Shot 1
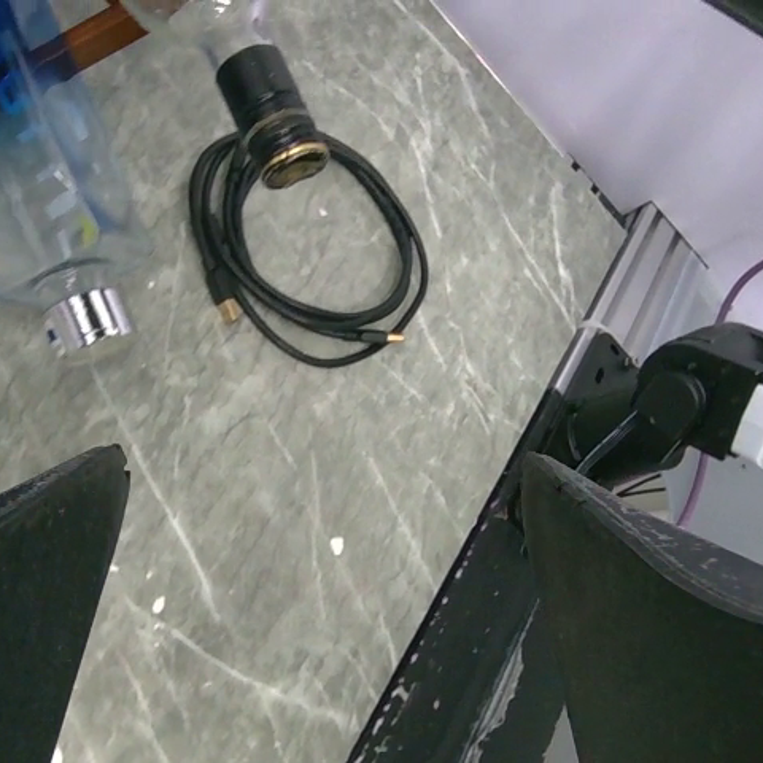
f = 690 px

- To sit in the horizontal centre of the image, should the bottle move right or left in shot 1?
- right
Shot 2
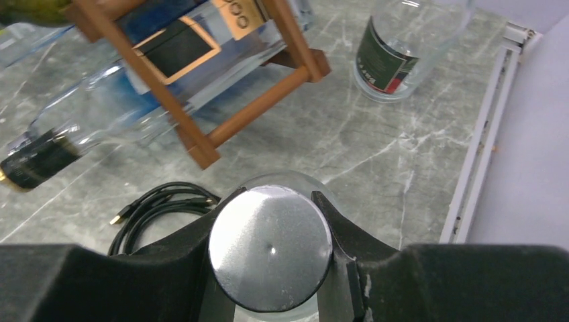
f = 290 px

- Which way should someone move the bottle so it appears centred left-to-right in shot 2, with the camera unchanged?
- left
